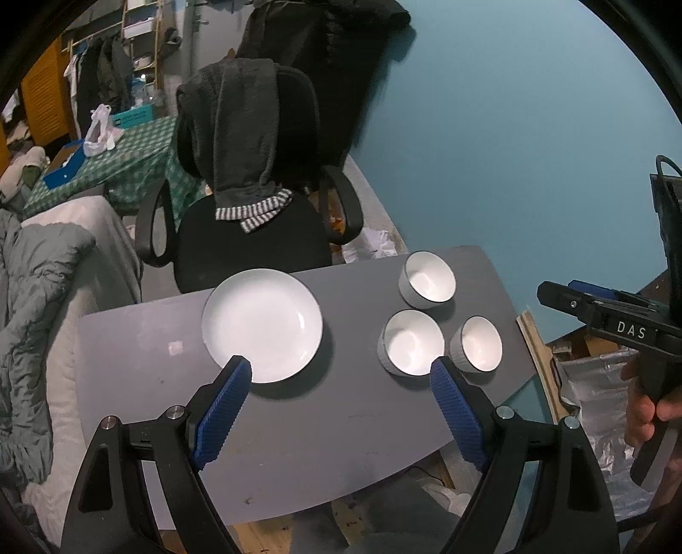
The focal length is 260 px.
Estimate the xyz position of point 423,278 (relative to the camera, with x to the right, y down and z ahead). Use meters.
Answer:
(0.170, -0.018, 0.510)

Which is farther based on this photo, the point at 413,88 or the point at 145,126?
the point at 145,126

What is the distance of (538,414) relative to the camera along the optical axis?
1.643 ft

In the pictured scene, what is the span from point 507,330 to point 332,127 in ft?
3.291

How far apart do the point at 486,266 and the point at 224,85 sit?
0.854 metres

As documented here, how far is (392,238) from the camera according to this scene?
1.004 meters

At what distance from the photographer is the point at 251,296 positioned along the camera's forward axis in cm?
39.4

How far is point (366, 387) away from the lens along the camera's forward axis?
1.285ft

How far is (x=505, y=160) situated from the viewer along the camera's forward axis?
48.7cm

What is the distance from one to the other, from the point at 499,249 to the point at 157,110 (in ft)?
7.030

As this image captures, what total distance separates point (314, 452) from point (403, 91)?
1023mm

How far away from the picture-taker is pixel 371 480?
31.5 cm

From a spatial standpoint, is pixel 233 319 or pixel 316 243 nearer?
pixel 233 319

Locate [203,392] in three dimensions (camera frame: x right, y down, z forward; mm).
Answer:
(-50, 38, 80)

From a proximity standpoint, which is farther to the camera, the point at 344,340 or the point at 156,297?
the point at 156,297

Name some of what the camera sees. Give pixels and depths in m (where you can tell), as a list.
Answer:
- grey quilt [39, 307]
- small grey table [299, 435]: 0.332 m
- white plate [262, 325]: 0.388 m
- black office chair [251, 254]: 0.704 m
- teal wall [511, 128]: 0.435 m
- small ribbed bowl [476, 343]: 0.468 m

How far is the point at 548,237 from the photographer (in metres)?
0.443

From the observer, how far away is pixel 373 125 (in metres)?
0.911
